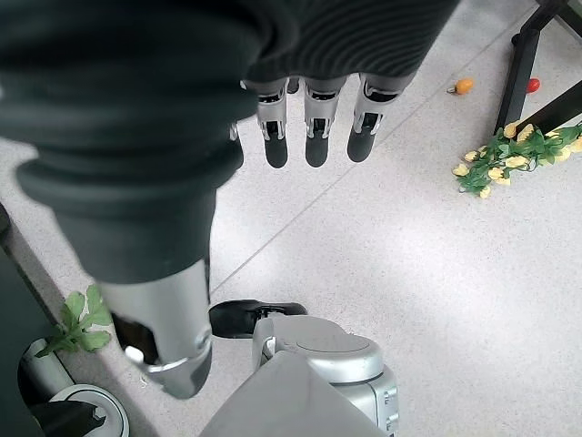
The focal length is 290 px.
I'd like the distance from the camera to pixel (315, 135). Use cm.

20.1 cm.

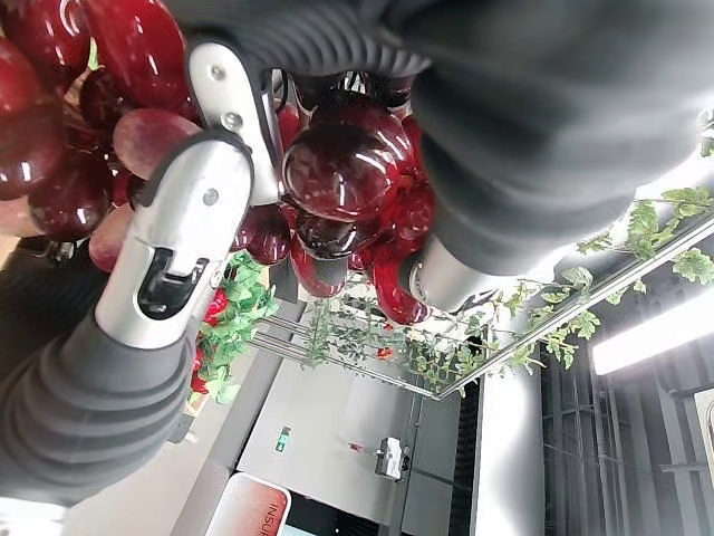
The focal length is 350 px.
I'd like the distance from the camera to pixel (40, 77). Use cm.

10.4 cm.

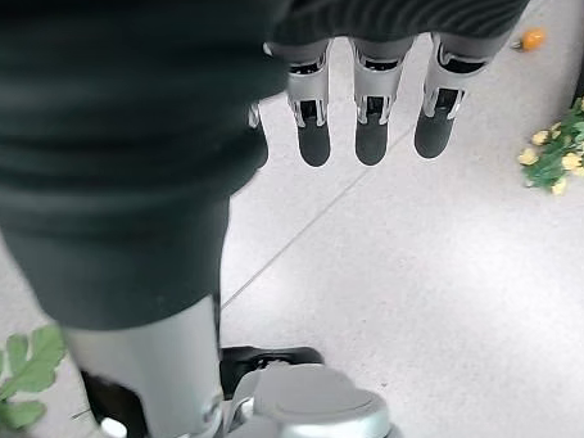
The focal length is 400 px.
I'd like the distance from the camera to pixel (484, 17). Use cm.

9.4 cm.

